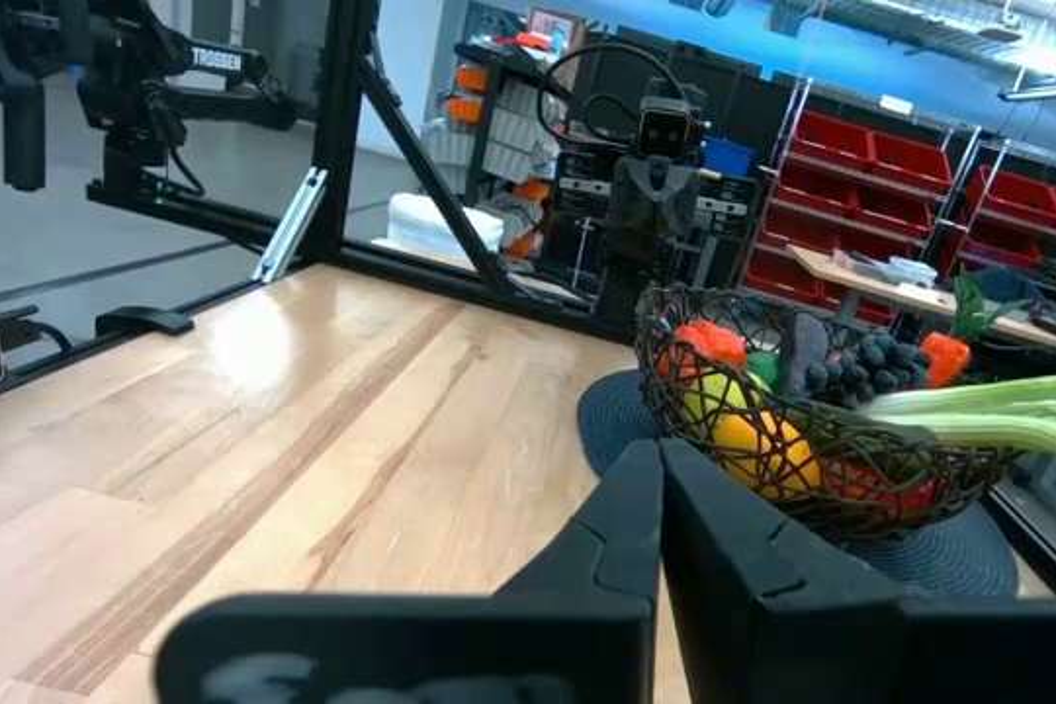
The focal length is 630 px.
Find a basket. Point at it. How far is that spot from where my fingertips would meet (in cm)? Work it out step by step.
Where the fingertips would meet: at (653, 462), depth ≈ 10.9 cm
Basket: at (857, 476), depth ≈ 38.8 cm
Forward = object depth − fingertip depth = 38.8 − 10.9 = 27.9 cm
Right of the fingertips ≈ 15.3 cm
Down from the fingertips ≈ 5.6 cm
Total distance = √(forward² + right² + down²) = √(27.9² + 15.3² + 5.6²) = 32.3 cm
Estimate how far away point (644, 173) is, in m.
0.556
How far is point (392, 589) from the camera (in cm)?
30.9
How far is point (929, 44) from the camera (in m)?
4.226
